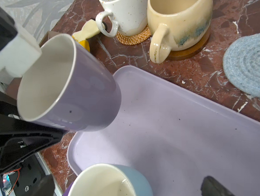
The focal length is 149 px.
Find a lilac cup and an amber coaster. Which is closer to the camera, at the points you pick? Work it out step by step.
Lilac cup: pixel (68, 88), depth ≈ 12.3 cm
Amber coaster: pixel (189, 51), depth ≈ 27.2 cm
Depths: 12.3 < 27.2
Answer: lilac cup
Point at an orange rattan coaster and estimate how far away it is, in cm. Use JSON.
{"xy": [133, 37], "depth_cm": 35.0}
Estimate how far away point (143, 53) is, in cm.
33.0
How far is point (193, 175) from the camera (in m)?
0.213
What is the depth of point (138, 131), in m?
0.267
